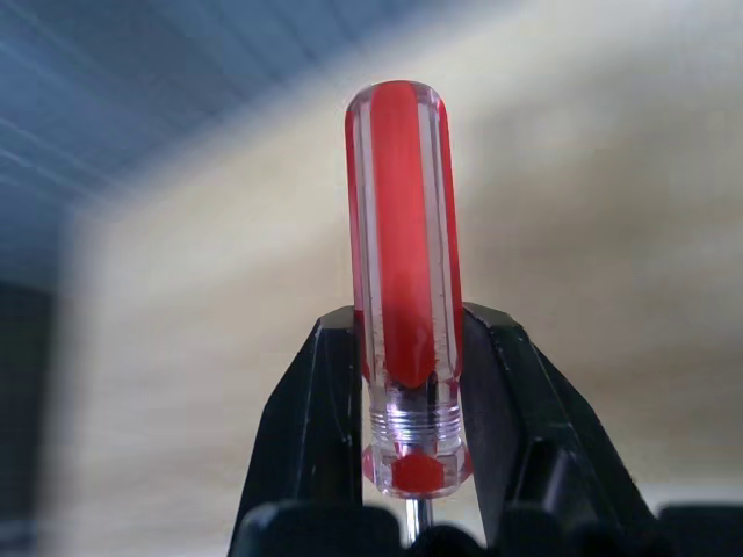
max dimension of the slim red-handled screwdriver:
3.3 in
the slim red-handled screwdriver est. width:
0.9 in
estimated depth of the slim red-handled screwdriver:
3.6 in
